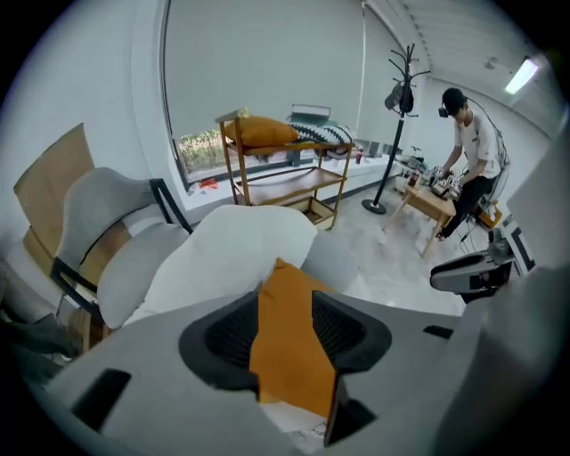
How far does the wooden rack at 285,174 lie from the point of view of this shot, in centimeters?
around 84.5 centimeters
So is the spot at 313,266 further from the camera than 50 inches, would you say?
no
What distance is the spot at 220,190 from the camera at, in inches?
around 31.0 inches
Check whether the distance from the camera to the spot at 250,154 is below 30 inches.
yes
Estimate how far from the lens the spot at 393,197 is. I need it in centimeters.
around 159.6 centimeters
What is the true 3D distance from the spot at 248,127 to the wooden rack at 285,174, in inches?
around 21.0 inches
